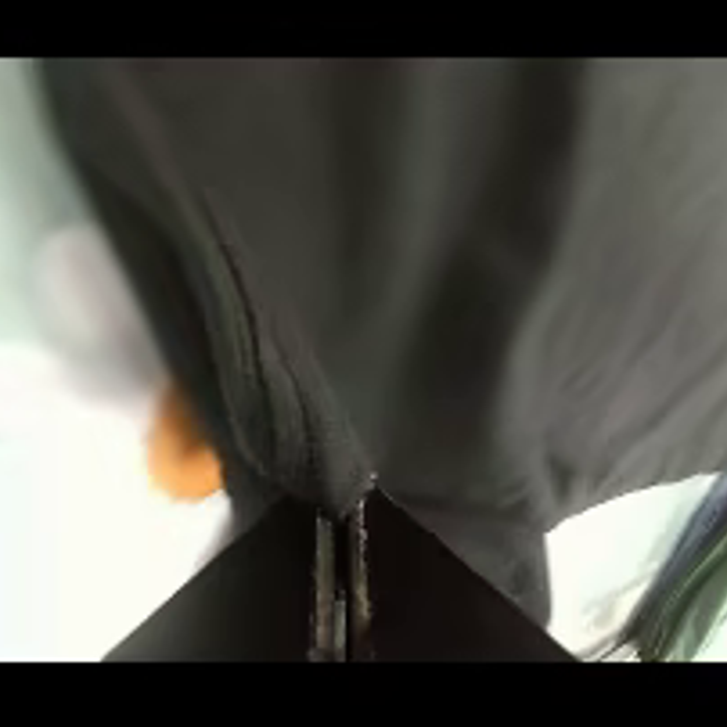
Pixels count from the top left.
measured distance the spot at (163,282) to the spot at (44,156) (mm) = 30
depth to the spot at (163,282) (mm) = 144
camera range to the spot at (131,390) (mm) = 154
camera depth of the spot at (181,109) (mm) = 130
